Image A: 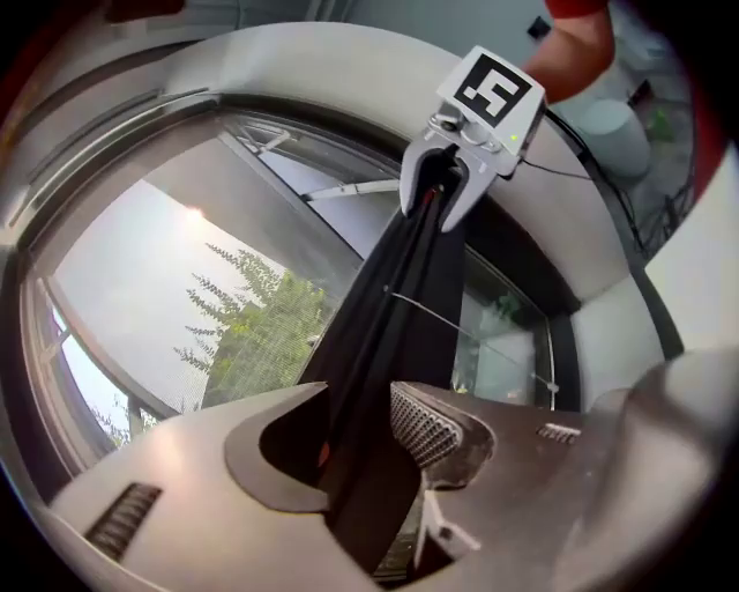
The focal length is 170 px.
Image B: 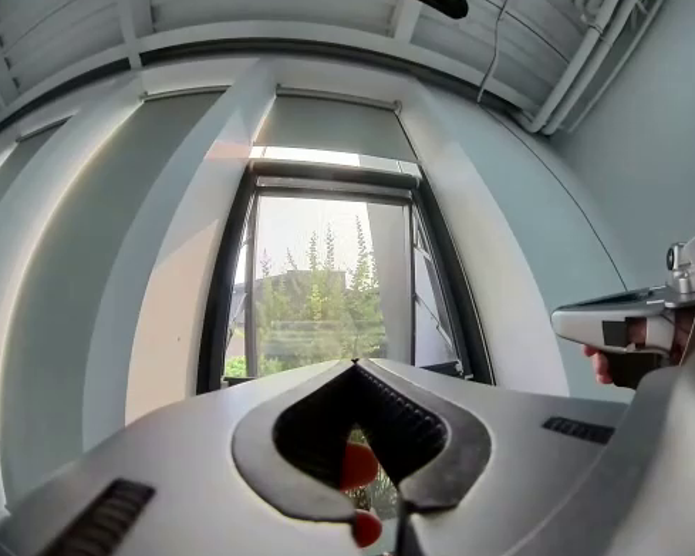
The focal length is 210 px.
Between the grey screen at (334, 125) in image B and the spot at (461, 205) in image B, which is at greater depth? The grey screen at (334, 125) in image B, by depth.
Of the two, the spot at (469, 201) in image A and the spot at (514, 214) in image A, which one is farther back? Looks like the spot at (514, 214) in image A.
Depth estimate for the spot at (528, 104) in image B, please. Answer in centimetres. I'd say 100.8 cm.
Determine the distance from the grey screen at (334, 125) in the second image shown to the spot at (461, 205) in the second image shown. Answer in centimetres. Roughly 70.5 cm in a straight line.
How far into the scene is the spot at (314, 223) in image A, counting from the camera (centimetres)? Approximately 53.4 cm.
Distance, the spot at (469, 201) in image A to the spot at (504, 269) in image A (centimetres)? Looks like 43.8 cm.
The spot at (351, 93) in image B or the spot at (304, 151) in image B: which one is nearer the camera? It looks like the spot at (304, 151) in image B is nearer.
